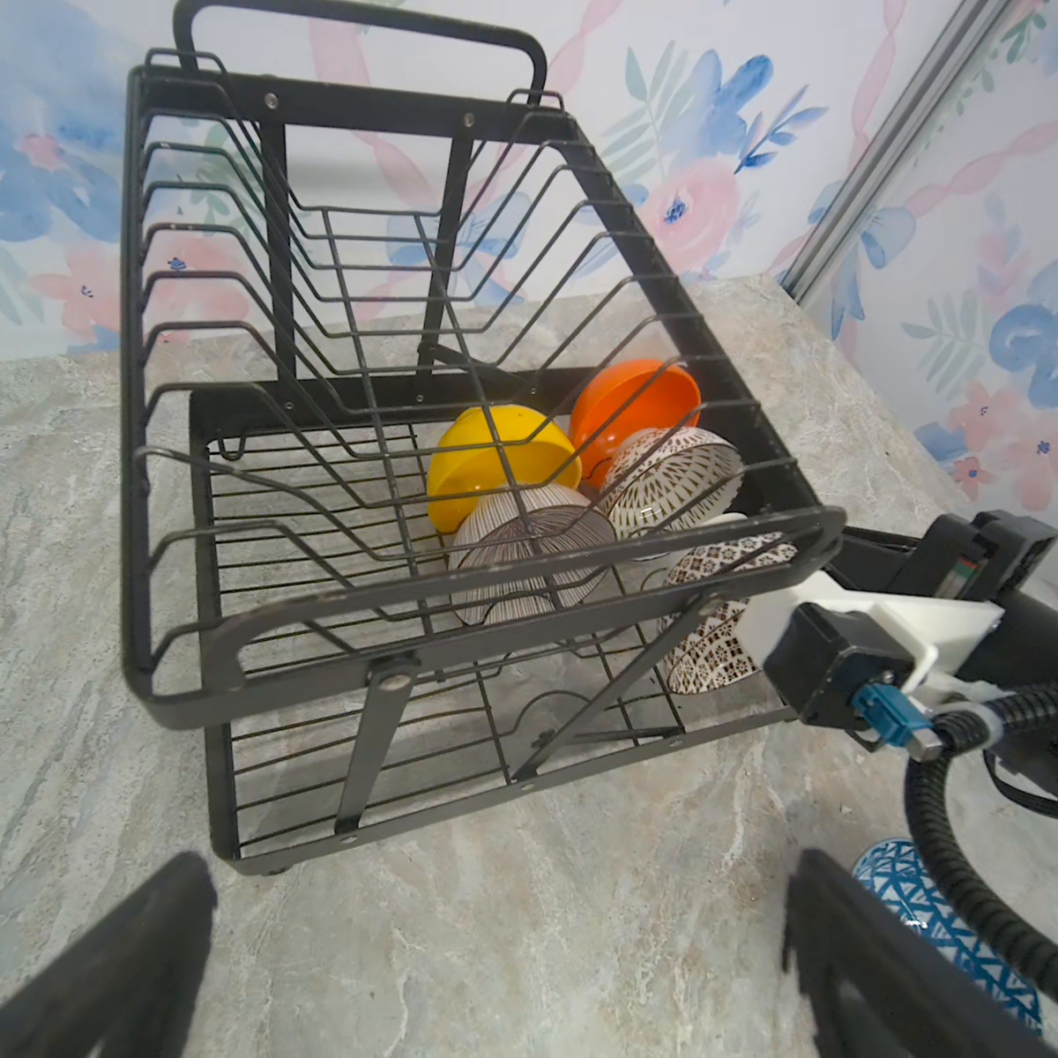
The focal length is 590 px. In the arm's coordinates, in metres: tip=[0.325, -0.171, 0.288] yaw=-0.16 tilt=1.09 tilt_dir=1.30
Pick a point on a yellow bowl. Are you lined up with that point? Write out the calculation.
Yellow bowl: at (535, 443)
Going straight down, the gripper lands at: (385, 957)
Gap right in the picture ≈ 0.063 m
Gap up in the picture ≈ 0.253 m
Picture right, in the arm's axes = (cos(yaw), sin(yaw)) = (cos(-0.16), sin(-0.16)) = (0.987, -0.159)
Picture up, in the arm's axes = (-sin(yaw), cos(yaw)) = (0.159, 0.987)
Move = gap right × picture right + gap up × picture up = 0.063 × (0.987, -0.159) + 0.253 × (0.159, 0.987) = (0.102, 0.240) m
Target = tip + move = (0.325, -0.171) + (0.102, 0.240) = (0.427, 0.069) m
Distance to move = √(0.102² + 0.240²) = 0.261 m
Lined up (within 0.02 m)? 0.261 ≥ 0.02, so no
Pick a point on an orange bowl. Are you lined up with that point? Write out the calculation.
Orange bowl: at (606, 398)
Going straight down, the gripper lands at: (385, 957)
Gap right in the picture ≈ 0.127 m
Gap up in the picture ≈ 0.327 m
Picture right, in the arm's axes = (cos(yaw), sin(yaw)) = (cos(-0.16), sin(-0.16)) = (0.987, -0.159)
Picture up, in the arm's axes = (-sin(yaw), cos(yaw)) = (0.159, 0.987)
Move = gap right × picture right + gap up × picture up = 0.127 × (0.987, -0.159) + 0.327 × (0.159, 0.987) = (0.177, 0.303) m
Target = tip + move = (0.325, -0.171) + (0.177, 0.303) = (0.502, 0.132) m
Distance to move = √(0.177² + 0.303²) = 0.351 m
Lined up (within 0.02 m)? 0.351 ≥ 0.02, so no
